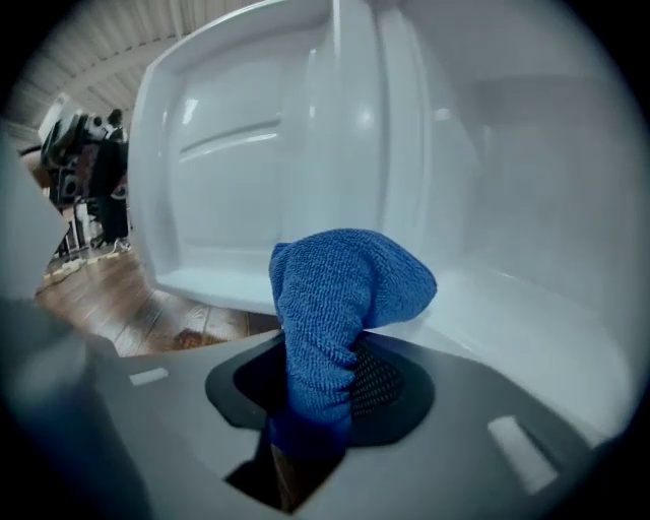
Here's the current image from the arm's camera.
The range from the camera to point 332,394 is 62 mm.
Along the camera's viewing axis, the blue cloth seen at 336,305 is 74 mm out.
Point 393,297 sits 78 mm from the camera.
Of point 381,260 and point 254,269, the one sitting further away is point 254,269.
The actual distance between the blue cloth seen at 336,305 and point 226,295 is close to 117 mm.
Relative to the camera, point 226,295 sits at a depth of 133 mm.
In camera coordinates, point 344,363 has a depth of 69 mm.
